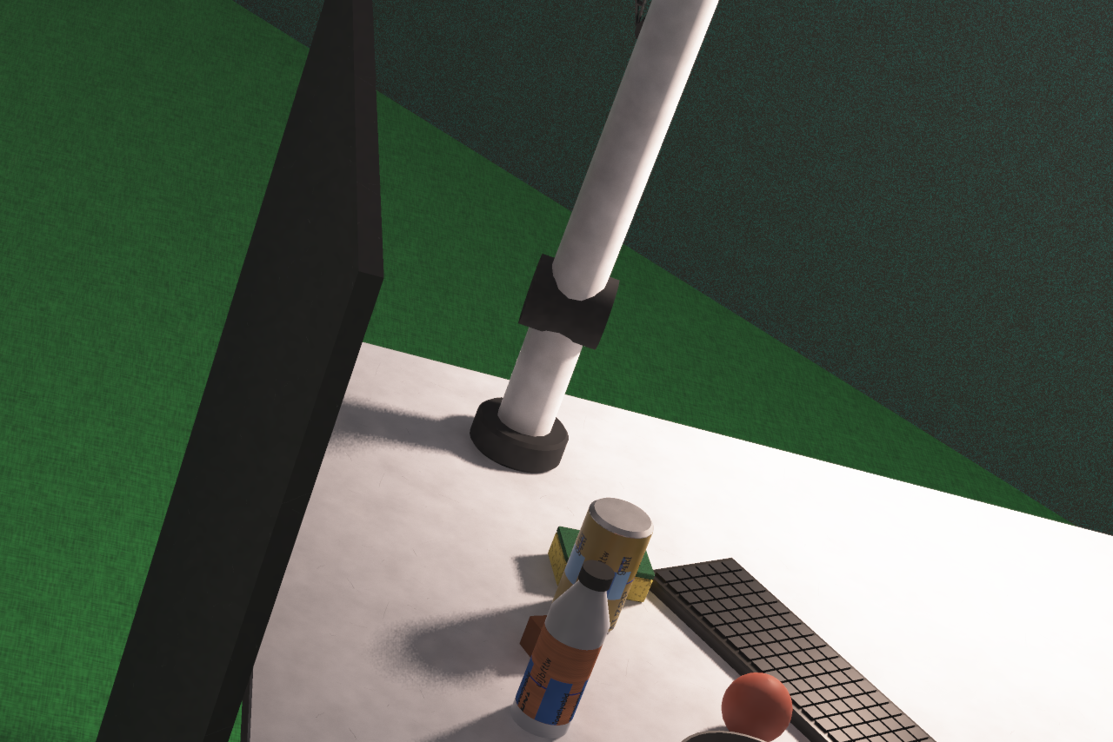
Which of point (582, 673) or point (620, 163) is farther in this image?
point (620, 163)

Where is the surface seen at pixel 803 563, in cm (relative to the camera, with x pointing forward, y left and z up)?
(285.0, -26.5, -20.6)

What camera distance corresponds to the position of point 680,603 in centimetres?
266.1

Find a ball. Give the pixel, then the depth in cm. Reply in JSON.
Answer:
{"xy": [756, 706], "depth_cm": 246.3}

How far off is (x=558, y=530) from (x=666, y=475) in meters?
0.29

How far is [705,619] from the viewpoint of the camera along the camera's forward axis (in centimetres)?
264.6

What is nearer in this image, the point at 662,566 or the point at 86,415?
the point at 662,566

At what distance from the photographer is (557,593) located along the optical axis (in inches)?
101.71

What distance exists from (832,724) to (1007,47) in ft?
8.23

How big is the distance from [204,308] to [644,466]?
1763 mm

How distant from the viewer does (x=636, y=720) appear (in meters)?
2.47

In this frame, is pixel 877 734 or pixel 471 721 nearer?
pixel 471 721

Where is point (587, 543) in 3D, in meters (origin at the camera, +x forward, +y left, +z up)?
(2.542, -0.030, -0.165)

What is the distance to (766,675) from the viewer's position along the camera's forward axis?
2.49 metres

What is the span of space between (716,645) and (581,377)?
217.3 centimetres

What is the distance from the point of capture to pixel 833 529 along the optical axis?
294.2cm

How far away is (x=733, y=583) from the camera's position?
8.949 feet

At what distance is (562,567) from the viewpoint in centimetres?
263.2
